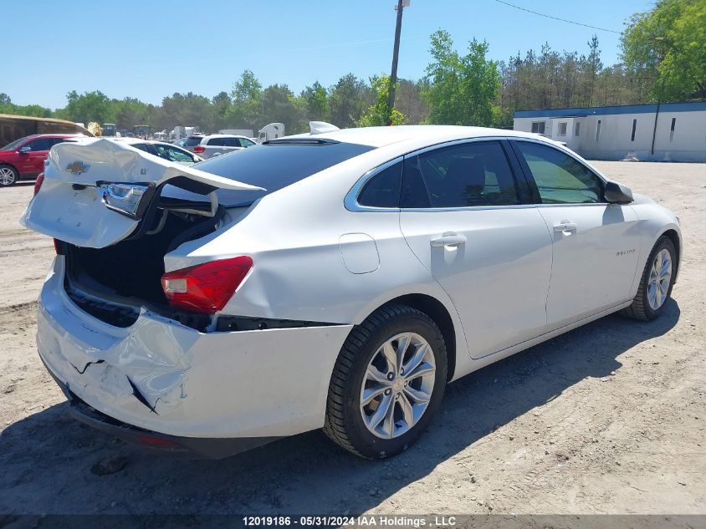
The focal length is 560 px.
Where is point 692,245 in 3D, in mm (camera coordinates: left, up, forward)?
(-4952, 282, 8160)

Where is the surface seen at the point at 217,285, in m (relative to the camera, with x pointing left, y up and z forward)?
(0.54, -0.08, 2.25)

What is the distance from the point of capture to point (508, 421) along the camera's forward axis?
11.0ft

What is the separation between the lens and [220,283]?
2250 millimetres

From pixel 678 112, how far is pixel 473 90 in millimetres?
24953

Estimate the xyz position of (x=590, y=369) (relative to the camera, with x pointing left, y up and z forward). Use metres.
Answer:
(-1.71, -0.76, 4.04)

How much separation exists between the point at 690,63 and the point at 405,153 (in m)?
66.1

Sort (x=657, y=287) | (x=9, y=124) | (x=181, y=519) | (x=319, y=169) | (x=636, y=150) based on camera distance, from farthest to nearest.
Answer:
(x=636, y=150) → (x=9, y=124) → (x=657, y=287) → (x=319, y=169) → (x=181, y=519)

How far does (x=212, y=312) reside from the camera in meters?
2.25

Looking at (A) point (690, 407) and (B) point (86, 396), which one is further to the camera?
(A) point (690, 407)

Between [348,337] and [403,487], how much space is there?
0.80 meters

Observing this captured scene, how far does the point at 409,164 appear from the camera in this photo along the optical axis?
10.3 ft

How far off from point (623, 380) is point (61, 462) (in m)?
3.53

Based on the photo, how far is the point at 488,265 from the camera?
3232mm

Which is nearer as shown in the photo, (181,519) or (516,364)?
(181,519)

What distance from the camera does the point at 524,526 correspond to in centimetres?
247

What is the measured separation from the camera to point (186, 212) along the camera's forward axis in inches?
103

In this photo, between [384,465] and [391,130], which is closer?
[384,465]

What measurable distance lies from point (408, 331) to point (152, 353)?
1235 mm

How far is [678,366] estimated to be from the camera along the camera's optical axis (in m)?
4.08

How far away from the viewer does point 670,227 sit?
490 cm

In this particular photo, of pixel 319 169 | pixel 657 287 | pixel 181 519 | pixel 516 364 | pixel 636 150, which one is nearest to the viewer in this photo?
pixel 181 519

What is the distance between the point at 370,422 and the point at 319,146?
1.63 metres
